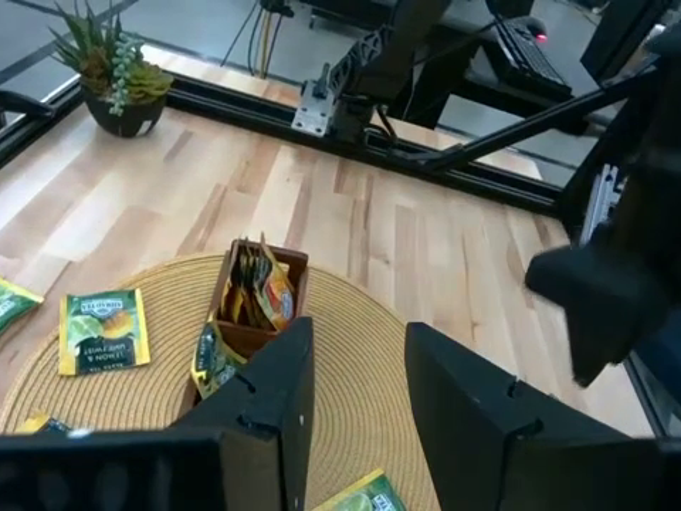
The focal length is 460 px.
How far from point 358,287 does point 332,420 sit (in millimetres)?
160

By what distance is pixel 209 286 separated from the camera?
44.3cm

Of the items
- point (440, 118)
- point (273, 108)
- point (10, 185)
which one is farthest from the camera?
point (440, 118)

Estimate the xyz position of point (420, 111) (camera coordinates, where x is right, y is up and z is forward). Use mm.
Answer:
(175, 315, 1014)

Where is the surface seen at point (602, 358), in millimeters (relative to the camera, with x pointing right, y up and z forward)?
(167, -66, 296)

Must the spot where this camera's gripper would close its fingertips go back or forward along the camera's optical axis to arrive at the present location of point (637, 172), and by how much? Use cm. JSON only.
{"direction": "forward", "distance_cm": 15.8}

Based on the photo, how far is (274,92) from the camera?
2.517 ft

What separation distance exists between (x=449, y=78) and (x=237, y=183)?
590mm

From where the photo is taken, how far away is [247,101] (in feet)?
2.30

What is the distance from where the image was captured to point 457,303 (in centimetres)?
52.7

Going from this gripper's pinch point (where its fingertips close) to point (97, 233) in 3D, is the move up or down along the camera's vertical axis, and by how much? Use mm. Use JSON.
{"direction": "up", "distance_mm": 42}

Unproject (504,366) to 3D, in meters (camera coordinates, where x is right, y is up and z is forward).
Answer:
(0.168, -0.114, 0.476)

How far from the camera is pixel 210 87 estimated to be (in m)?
0.70

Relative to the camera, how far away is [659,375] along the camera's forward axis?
129.6 centimetres

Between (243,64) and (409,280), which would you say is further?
(243,64)

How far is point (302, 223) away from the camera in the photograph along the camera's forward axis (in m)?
0.55

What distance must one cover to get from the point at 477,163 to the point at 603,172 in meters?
0.18

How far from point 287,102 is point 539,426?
2.475 ft

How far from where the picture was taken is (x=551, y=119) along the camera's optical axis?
62.9cm

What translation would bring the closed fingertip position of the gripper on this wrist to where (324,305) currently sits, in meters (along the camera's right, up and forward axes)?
(-0.023, -0.031, 0.357)

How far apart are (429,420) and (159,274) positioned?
15.54 inches

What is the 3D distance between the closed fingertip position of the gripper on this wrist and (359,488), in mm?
276

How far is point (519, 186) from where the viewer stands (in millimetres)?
755

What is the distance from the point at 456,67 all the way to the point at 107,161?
70.5 centimetres

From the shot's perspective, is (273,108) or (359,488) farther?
(273,108)

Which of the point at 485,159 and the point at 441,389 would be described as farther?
the point at 485,159

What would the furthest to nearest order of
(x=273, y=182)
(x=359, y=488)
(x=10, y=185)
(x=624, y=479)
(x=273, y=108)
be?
(x=273, y=108), (x=273, y=182), (x=10, y=185), (x=359, y=488), (x=624, y=479)
